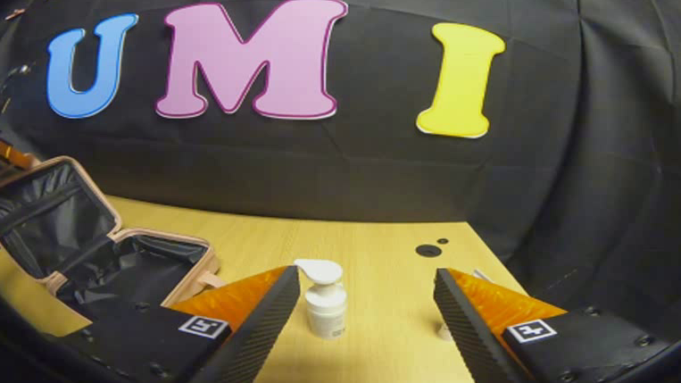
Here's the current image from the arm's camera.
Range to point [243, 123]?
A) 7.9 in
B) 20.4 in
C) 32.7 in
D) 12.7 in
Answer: B
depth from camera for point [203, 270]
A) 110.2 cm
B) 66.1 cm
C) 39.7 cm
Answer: C
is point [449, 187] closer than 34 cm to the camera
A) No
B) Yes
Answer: A
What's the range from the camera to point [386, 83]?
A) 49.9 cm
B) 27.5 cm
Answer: A
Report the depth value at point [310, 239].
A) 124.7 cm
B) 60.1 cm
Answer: B
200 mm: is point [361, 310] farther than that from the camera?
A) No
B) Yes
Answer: B
